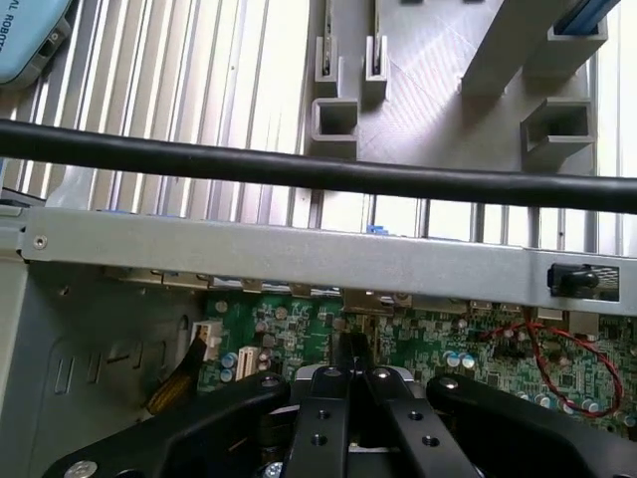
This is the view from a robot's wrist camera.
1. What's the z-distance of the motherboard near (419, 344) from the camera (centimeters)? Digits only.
25.6
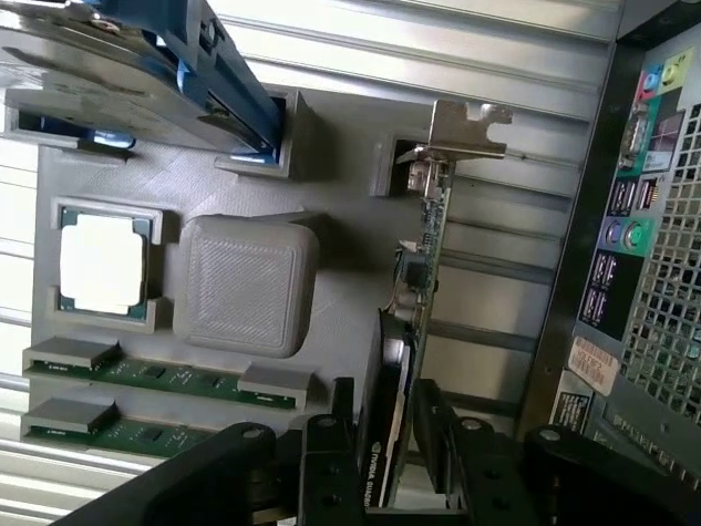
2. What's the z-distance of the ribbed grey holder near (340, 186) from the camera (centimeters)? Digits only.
22.7
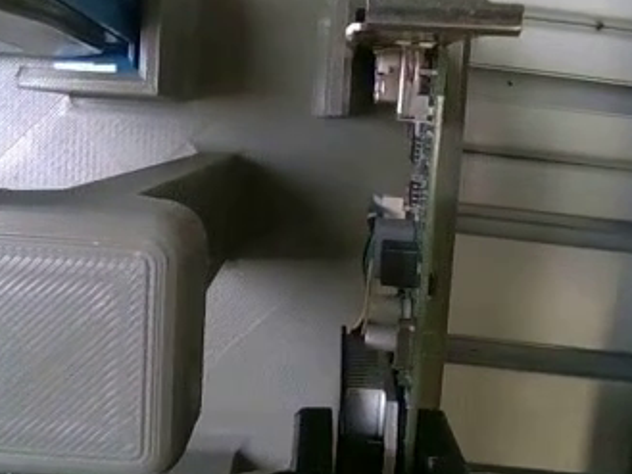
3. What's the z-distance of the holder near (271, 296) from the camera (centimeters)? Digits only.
21.8
